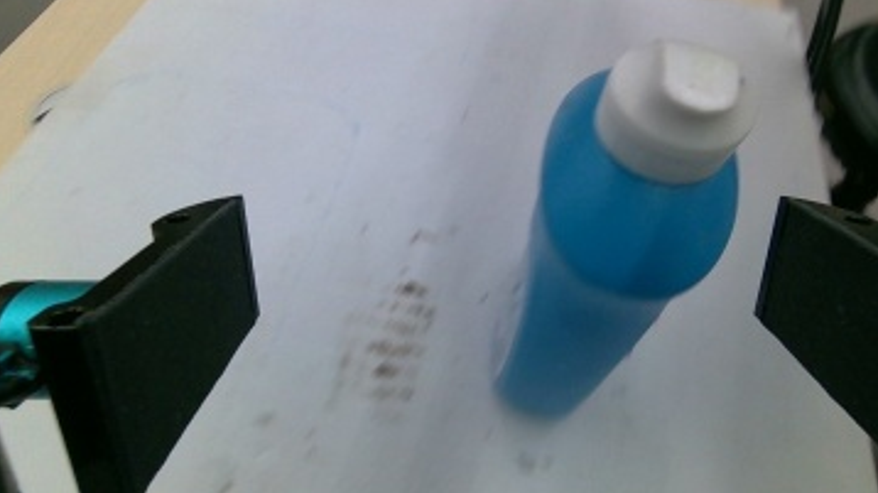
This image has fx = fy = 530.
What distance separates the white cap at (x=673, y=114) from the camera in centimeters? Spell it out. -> Twelve centimetres
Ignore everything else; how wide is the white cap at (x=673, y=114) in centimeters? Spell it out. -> Three centimetres
